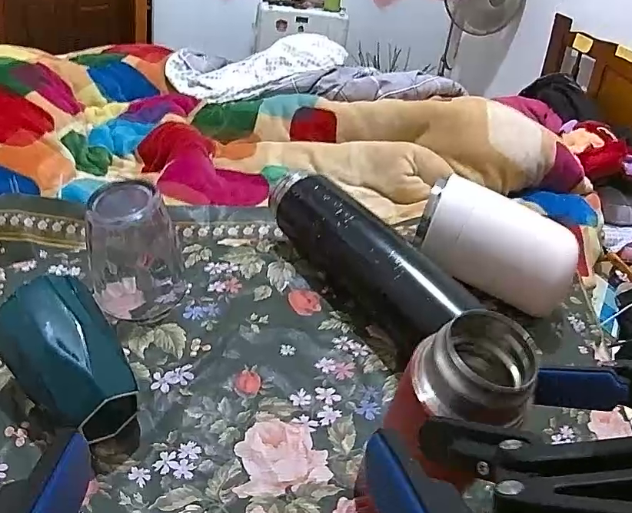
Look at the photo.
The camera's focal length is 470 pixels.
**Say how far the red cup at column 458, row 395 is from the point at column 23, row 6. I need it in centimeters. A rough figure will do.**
288 centimeters

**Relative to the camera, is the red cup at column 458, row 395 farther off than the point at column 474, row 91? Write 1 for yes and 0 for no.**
0

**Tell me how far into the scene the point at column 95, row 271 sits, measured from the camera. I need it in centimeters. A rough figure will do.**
30 centimeters

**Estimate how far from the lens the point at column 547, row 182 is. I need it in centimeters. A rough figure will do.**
80 centimeters

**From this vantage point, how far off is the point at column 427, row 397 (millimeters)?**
179 millimeters

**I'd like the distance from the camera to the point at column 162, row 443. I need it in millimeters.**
249 millimeters

